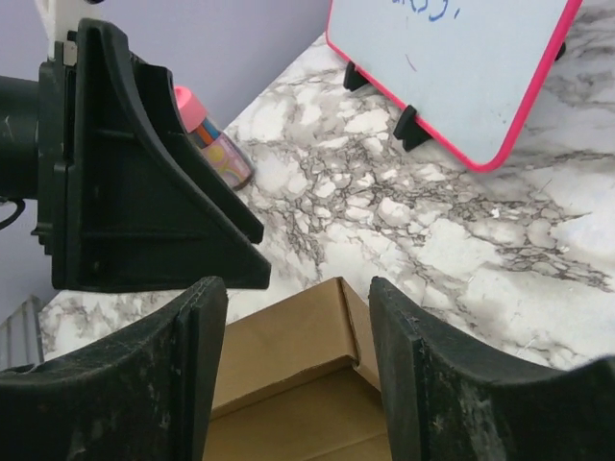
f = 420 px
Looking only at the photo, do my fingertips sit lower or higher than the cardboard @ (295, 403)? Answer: higher
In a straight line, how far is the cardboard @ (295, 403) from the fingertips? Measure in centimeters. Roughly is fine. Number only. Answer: 17
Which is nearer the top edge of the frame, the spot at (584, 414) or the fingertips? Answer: the fingertips
